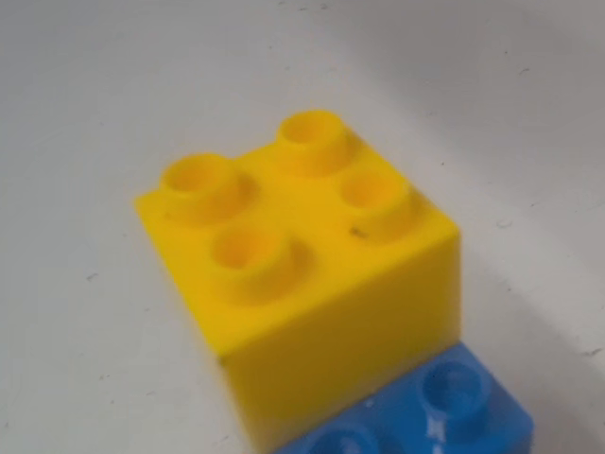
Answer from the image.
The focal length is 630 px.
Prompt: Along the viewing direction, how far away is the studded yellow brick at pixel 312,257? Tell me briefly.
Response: The studded yellow brick at pixel 312,257 appears at a camera distance of 8.0cm.

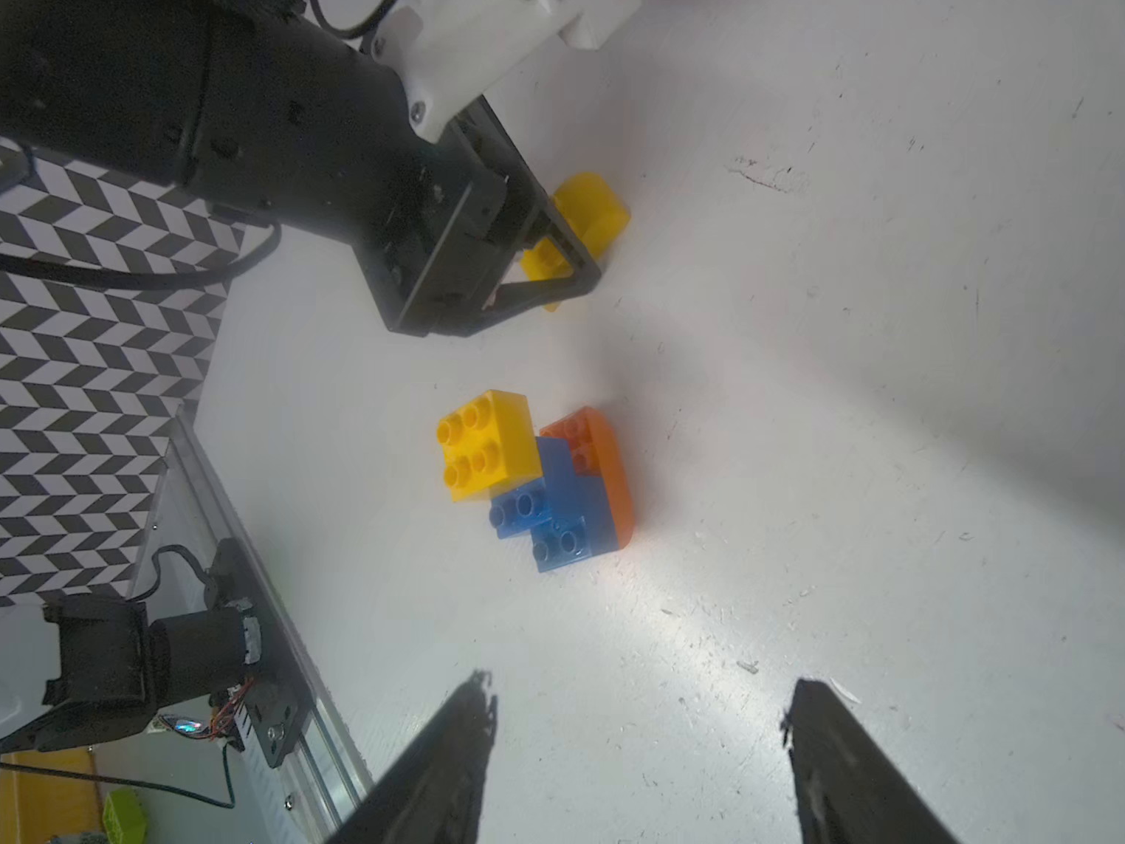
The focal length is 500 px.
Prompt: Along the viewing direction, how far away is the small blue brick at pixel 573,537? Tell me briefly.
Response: The small blue brick at pixel 573,537 appears at a camera distance of 19.7cm.

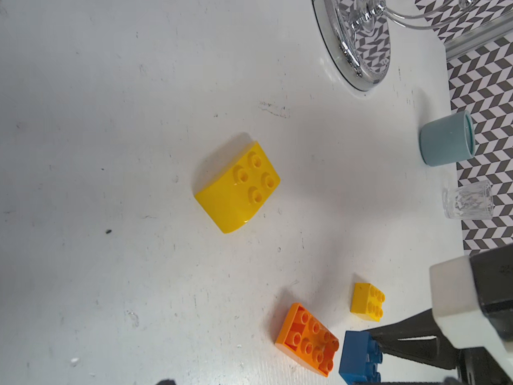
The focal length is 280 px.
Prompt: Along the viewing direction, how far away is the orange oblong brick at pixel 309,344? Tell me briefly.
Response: The orange oblong brick at pixel 309,344 appears at a camera distance of 22.6cm.

